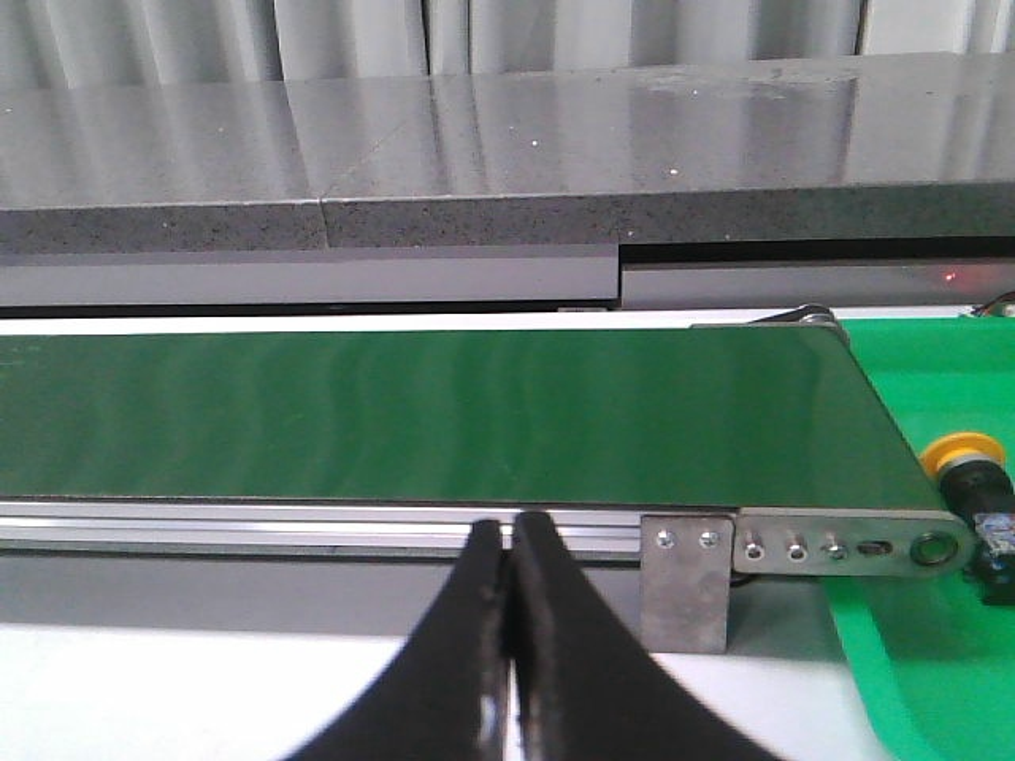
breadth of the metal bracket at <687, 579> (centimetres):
3
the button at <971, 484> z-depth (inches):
14
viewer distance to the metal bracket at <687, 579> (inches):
12
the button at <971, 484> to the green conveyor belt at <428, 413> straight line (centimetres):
24
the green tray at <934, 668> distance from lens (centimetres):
30
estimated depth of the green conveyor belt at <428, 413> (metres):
0.36
